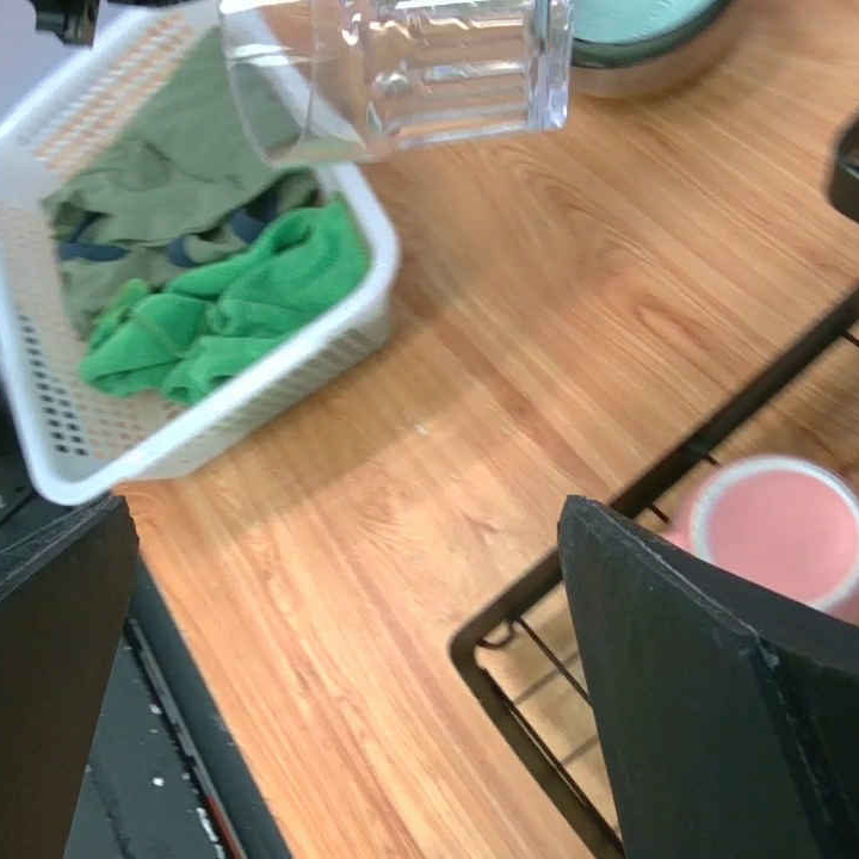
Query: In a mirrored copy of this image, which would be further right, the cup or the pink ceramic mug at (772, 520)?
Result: The cup.
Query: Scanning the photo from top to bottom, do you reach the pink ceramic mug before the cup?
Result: No.
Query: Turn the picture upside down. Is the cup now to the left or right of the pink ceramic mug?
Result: Right.
